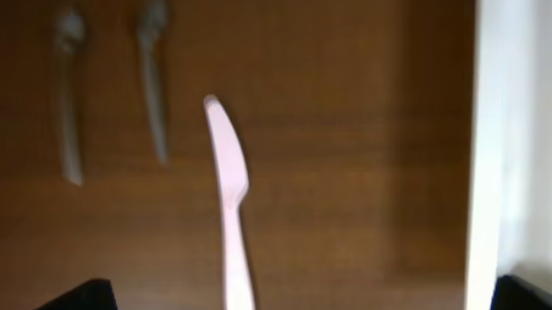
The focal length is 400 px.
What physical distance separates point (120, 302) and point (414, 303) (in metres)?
0.232

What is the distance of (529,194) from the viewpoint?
0.932 feet

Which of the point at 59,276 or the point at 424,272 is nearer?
the point at 424,272

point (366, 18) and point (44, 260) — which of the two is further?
point (44, 260)

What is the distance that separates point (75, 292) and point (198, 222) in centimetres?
23.3

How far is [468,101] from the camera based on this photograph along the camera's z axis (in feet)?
0.956

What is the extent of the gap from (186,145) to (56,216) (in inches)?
4.77

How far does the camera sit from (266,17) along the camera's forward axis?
31.1 centimetres

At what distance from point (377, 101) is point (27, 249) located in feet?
1.001

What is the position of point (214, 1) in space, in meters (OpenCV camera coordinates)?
(-0.048, -0.120, 0.317)

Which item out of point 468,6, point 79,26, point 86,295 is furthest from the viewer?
point 79,26

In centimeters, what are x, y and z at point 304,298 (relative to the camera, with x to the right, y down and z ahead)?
(2.3, 11.1, 30.6)

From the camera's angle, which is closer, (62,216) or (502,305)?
(502,305)

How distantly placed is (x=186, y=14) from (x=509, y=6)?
0.250 meters

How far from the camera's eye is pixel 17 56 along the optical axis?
13.26 inches

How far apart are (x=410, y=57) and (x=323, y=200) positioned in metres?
0.129

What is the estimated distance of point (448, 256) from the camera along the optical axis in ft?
0.958

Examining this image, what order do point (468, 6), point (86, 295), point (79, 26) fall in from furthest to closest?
point (79, 26), point (468, 6), point (86, 295)

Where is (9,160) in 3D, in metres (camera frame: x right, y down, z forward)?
(-0.216, 0.005, 0.337)

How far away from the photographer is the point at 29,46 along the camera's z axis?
336mm

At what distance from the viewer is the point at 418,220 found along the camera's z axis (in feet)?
0.969

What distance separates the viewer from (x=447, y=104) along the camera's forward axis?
293 mm

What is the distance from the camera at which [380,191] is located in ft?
0.982
